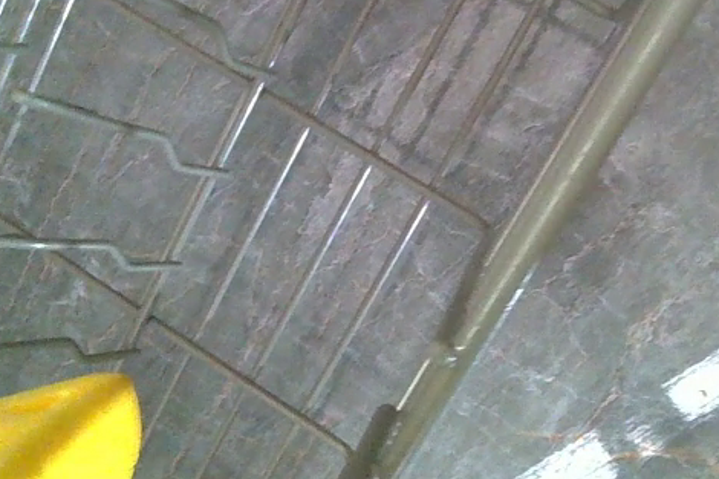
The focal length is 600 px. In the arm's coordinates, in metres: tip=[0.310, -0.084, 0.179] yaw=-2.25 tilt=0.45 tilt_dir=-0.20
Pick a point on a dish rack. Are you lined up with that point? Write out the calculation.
Dish rack: pixel (13, 114)
Going straight down, the gripper lands at: (520, 238)
Offset right in the picture ≈ -0.252 m
Offset up in the picture ≈ 0.055 m
Picture right, in the arm's axes = (cos(yaw), sin(yaw)) = (cos(-2.25), sin(-2.25)) = (-0.628, -0.778)
Picture up, in the arm's axes = (-sin(yaw), cos(yaw)) = (0.778, -0.628)
Move = offset right × picture right + offset up × picture up = -0.252 × (-0.628, -0.778) + 0.055 × (0.778, -0.628) = (0.201, 0.162) m
Target = tip + move = (0.310, -0.084) + (0.201, 0.162) = (0.511, 0.078) m
Distance to move = √(0.201² + 0.162²) = 0.258 m
Lined up (within 0.02 m)? 0.258 ≥ 0.02, so no
